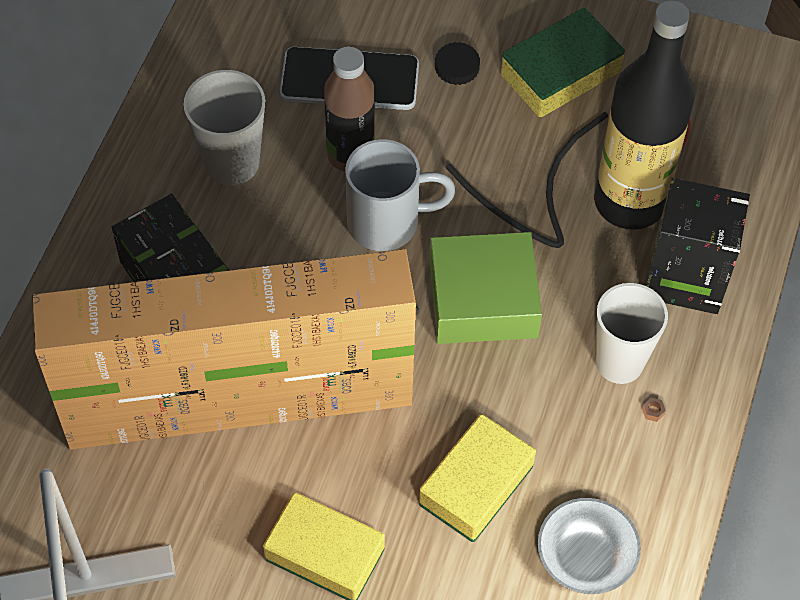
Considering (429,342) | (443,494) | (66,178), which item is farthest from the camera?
(66,178)

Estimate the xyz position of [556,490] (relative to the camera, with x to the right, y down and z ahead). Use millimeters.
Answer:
(149, 181, 1650)

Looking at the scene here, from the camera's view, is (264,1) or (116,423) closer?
(116,423)

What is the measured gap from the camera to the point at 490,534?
1.63 meters

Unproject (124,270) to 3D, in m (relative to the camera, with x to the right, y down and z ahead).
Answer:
(-0.280, -0.030, 1.767)

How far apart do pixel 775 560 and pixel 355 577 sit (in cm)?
90.3

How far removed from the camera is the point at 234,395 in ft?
5.31

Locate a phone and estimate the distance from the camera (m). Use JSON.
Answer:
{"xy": [381, 67], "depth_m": 1.889}

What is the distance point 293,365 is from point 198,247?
0.19 meters

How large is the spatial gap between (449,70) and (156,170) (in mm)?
334

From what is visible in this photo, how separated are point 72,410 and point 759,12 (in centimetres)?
154.9

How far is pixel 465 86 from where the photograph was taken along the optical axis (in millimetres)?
1888

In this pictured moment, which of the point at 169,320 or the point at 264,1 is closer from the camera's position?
the point at 169,320

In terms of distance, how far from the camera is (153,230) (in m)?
1.71

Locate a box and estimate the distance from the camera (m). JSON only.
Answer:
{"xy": [697, 245], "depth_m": 1.652}

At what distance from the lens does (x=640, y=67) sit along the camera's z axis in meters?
1.62

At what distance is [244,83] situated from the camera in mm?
1768

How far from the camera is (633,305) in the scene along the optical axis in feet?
5.49

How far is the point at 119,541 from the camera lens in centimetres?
162.0
